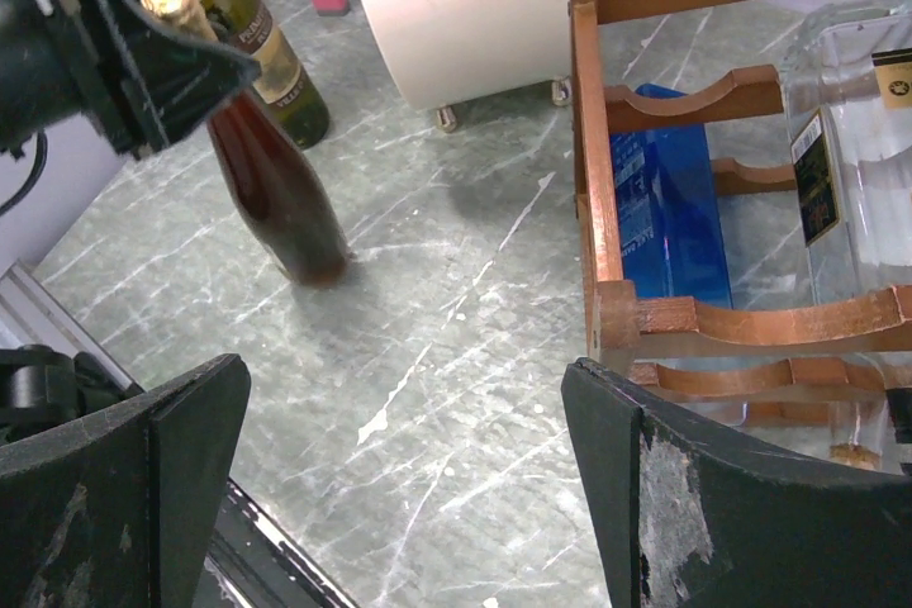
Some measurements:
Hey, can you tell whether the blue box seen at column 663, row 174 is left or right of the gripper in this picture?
right
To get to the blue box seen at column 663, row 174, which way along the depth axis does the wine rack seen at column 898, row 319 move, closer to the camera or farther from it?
farther
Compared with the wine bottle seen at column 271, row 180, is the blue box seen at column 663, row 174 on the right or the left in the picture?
right
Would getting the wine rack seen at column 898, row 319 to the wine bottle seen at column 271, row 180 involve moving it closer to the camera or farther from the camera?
farther
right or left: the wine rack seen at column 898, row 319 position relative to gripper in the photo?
right
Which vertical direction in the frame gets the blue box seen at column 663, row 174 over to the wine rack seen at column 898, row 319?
down
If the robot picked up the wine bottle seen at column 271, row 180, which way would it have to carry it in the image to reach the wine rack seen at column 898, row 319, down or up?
down
